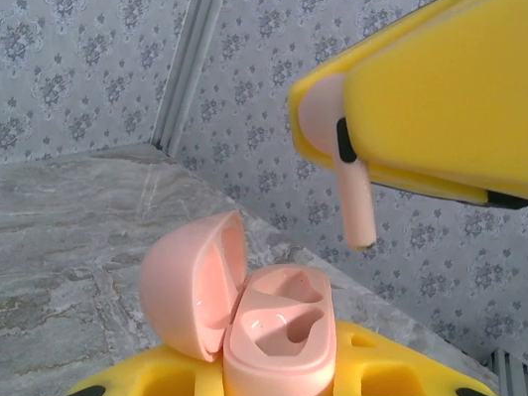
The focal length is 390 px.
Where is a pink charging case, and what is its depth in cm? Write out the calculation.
Position in the image: (271, 320)
Endpoints: (151, 325), (334, 325)
Size in pixels = 334 − 151 = 183 px
True size ≈ 3.4 cm
Distance = focal length × true size / size in pixels = 390 × 3.4 / 183 = 7.2 cm
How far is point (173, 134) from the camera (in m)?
0.822
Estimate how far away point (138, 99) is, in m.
0.727
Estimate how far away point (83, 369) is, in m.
0.336
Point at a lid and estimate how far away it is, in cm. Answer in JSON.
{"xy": [194, 269], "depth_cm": 6.4}
